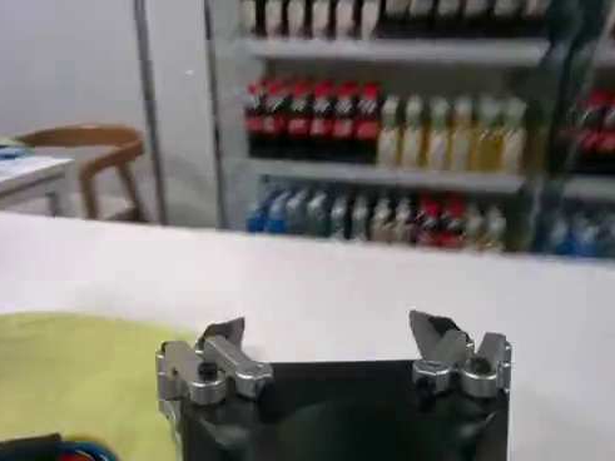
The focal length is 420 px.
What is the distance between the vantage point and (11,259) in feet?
1.853

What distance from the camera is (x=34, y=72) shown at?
210.1 cm

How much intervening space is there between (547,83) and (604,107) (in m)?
0.210

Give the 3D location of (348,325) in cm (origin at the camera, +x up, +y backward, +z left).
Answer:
(-9.7, -42.3, -4.3)

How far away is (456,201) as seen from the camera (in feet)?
4.491

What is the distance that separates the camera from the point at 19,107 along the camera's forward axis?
7.218 ft

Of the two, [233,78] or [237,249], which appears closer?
[237,249]

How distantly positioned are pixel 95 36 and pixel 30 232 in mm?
1672

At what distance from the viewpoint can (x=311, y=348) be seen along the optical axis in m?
0.389

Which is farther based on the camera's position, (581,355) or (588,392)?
(581,355)

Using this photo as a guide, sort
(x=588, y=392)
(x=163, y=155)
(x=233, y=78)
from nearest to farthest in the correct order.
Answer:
(x=588, y=392) < (x=233, y=78) < (x=163, y=155)

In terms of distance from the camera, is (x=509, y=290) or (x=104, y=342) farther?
(x=509, y=290)

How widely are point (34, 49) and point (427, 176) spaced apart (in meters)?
2.010

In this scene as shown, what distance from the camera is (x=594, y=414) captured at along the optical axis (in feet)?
1.023

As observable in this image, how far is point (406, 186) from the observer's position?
1499mm

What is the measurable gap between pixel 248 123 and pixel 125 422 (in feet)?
3.779

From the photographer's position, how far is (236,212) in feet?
5.343

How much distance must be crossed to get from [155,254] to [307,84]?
2.994 feet

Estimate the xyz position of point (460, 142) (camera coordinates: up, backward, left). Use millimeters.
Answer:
(261, -1217, -453)

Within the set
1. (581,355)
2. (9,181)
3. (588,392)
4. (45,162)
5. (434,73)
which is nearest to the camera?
(588,392)

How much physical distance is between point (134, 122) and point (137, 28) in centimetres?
42.3

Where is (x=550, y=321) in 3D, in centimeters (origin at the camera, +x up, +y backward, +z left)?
(-9.6, -42.6, -25.7)

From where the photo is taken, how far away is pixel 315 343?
0.397 m
